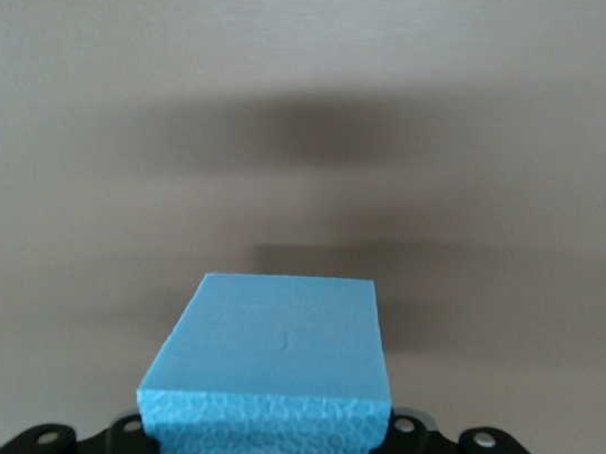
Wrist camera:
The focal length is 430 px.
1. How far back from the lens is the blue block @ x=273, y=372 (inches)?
4.4
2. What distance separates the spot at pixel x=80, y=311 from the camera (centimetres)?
23.0
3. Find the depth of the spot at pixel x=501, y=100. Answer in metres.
0.170
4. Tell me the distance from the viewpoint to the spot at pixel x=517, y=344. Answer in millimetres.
215
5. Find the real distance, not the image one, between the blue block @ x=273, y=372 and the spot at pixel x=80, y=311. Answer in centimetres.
16.2
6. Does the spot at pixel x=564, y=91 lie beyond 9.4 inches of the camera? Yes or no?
no
